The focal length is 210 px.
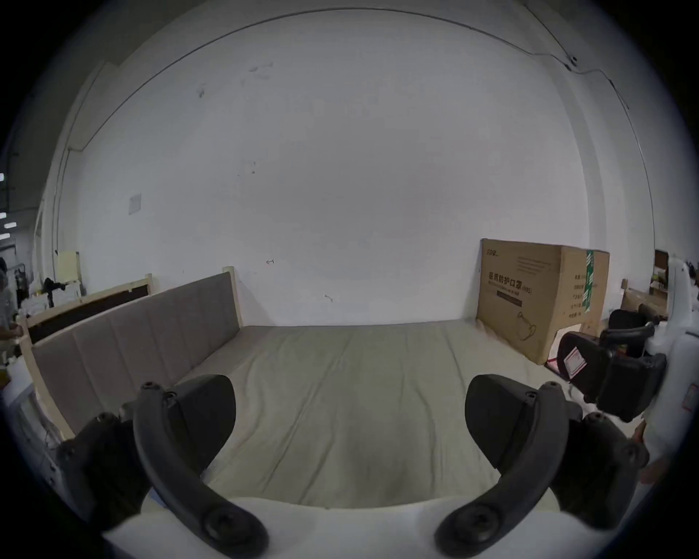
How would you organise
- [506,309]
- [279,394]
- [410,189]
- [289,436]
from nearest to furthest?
[289,436] → [279,394] → [506,309] → [410,189]

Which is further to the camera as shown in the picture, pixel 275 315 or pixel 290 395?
pixel 275 315

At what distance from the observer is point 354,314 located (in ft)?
3.858

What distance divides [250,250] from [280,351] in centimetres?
61.3

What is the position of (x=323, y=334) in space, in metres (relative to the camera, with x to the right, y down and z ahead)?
(-0.137, 0.288, 1.064)

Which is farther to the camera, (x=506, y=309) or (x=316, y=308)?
(x=316, y=308)

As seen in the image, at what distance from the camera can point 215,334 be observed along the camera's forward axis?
35.15 inches

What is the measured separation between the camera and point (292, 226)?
1.089 m

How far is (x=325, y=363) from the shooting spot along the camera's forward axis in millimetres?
789

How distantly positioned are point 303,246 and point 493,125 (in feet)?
4.907

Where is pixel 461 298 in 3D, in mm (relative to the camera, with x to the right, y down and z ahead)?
(681, 113, 1143)

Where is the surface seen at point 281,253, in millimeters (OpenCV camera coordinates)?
(-387, -150, 1121)

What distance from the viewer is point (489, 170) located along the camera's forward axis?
0.973 m

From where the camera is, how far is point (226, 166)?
1017 millimetres

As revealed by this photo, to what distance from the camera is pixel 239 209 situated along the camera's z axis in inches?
42.24

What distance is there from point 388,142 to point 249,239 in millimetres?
972

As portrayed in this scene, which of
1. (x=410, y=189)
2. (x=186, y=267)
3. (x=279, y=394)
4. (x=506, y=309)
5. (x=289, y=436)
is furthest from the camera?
(x=186, y=267)

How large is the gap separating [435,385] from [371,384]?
0.718 ft

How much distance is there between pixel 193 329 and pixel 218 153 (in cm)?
108.9

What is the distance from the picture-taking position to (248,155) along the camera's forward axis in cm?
100.5

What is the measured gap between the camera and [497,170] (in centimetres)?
96.8

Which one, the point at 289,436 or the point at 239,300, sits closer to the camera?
the point at 289,436

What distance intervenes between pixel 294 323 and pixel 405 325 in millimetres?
652
